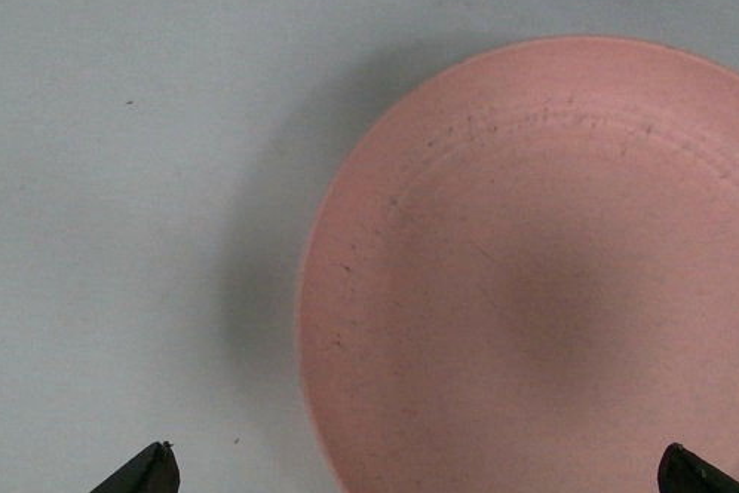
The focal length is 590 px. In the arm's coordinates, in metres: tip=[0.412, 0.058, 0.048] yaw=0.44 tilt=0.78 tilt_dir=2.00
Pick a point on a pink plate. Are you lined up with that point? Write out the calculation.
Pink plate: pixel (560, 345)
Where the gripper would land if lowered straight down: (367, 462)
Offset right in the picture ≈ 0.075 m
Offset up in the picture ≈ 0.047 m
Picture right, in the arm's axes = (cos(yaw), sin(yaw)) = (cos(0.44), sin(0.44)) = (0.905, 0.426)
Picture up, in the arm's axes = (-sin(yaw), cos(yaw)) = (-0.426, 0.905)
Move = offset right × picture right + offset up × picture up = 0.075 × (0.905, 0.426) + 0.047 × (-0.426, 0.905) = (0.048, 0.074) m
Target = tip + move = (0.412, 0.058) + (0.048, 0.074) = (0.460, 0.132) m
Length of the move = √(0.048² + 0.074²) = 0.088 m
Lined up (within 0.02 m)? 0.088 ≥ 0.02, so no
